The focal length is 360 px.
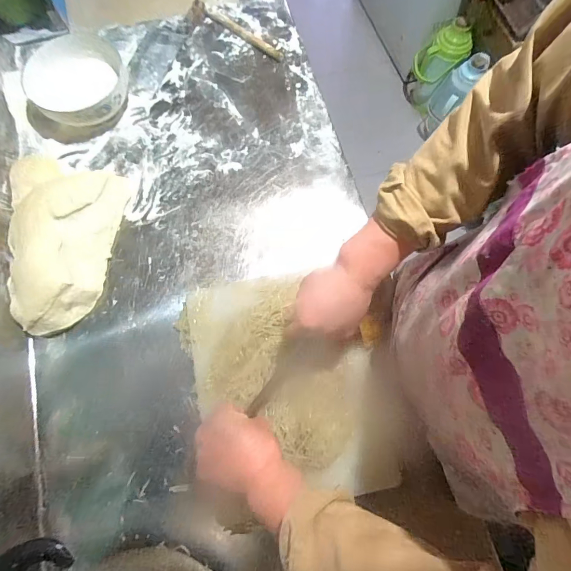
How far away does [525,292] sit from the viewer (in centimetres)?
22.0

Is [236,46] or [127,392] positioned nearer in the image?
[127,392]

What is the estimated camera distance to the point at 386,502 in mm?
490

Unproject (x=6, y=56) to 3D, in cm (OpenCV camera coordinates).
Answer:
(-58.5, -48.0, 74.7)

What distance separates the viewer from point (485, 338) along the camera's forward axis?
0.855 ft

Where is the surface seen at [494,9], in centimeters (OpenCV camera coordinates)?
(73.7, -97.3, 125.8)

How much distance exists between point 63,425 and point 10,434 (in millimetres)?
65

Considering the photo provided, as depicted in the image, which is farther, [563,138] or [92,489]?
[92,489]

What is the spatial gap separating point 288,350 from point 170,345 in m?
0.202

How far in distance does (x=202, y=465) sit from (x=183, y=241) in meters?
0.372

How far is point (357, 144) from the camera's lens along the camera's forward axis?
192.7 centimetres

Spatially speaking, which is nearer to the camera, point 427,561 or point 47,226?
point 427,561

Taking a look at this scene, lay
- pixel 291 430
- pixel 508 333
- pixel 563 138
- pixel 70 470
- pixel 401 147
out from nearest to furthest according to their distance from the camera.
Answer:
pixel 508 333, pixel 563 138, pixel 291 430, pixel 70 470, pixel 401 147

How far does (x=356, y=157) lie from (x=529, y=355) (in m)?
1.890

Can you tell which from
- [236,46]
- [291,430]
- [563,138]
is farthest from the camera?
[236,46]

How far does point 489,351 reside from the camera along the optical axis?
0.854 ft

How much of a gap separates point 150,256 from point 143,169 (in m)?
0.181

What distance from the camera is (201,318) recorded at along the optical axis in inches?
22.41

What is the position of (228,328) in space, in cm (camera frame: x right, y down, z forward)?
(-8.9, 6.6, 55.5)

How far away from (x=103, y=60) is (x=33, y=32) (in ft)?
0.775

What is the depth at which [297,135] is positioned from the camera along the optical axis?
0.697m

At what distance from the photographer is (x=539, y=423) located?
0.228 m

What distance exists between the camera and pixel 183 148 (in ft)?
2.296
